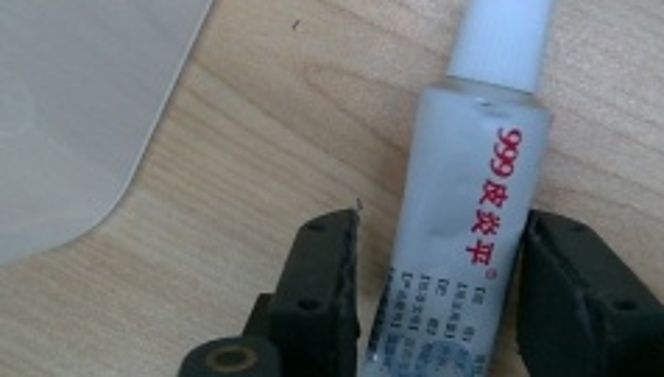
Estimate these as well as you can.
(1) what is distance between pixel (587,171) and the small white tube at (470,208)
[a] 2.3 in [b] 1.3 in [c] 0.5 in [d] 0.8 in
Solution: [b]
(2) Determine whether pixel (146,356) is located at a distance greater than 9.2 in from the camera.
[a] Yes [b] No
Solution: [b]
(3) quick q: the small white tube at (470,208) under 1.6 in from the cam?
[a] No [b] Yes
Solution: [a]
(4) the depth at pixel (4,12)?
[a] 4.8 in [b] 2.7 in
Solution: [a]
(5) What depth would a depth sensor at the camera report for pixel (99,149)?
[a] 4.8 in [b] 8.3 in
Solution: [a]
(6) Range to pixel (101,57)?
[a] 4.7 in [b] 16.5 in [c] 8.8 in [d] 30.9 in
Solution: [a]
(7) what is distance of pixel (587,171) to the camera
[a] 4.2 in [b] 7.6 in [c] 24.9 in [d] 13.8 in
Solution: [a]
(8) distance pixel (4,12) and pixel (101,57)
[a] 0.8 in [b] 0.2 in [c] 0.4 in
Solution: [a]
